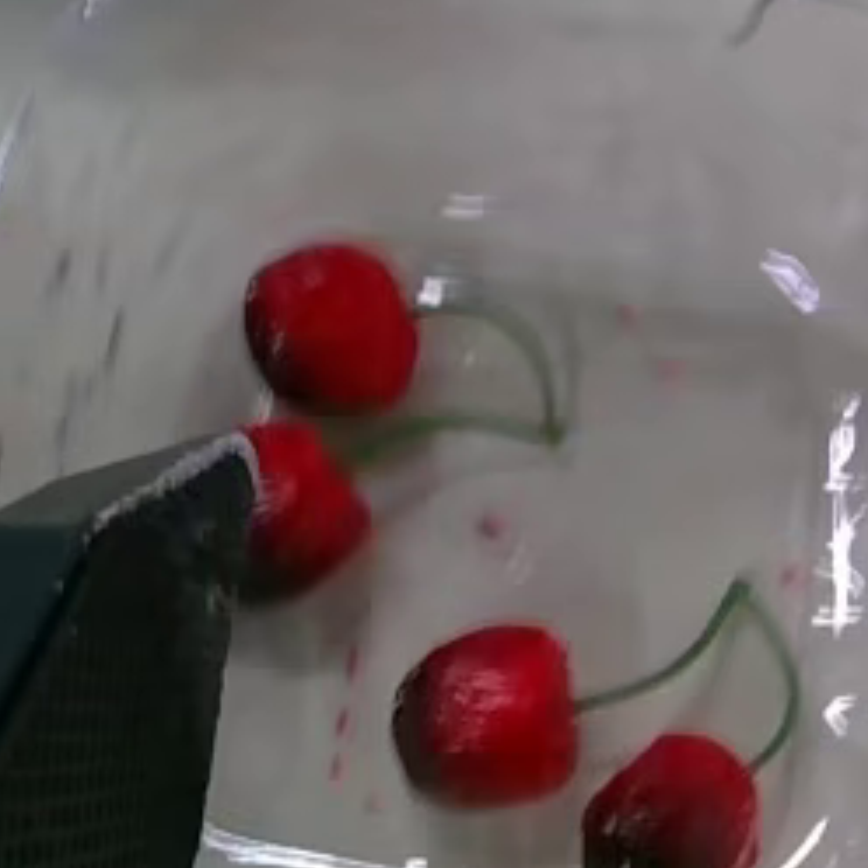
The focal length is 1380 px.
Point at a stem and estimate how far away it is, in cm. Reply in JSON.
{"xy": [498, 316], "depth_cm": 26.3}
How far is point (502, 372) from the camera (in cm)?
25.8
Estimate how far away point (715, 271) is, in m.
0.268
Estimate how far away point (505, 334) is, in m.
0.262
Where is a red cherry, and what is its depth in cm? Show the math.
Pixel: (327, 309)
Endpoints: (246, 327), (414, 327)
Apparent size = 414 - 246 = 168 px
Physical size ≈ 2.9 cm
Distance from the camera = focal length · physical size / apparent size = 1380 · 2.9 / 168 = 23.8 cm
